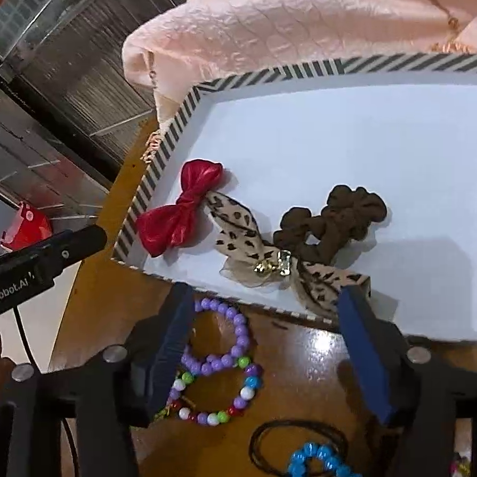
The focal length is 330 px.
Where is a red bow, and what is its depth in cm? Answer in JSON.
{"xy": [182, 210], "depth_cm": 29.9}
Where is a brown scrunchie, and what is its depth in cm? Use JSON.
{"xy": [342, 216], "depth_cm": 21.6}
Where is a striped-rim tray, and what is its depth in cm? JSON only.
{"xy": [331, 66], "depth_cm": 29.0}
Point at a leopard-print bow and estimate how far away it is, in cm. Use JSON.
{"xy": [241, 232], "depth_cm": 23.5}
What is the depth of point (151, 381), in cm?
7.1
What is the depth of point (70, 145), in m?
1.21
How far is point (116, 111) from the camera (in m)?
1.04
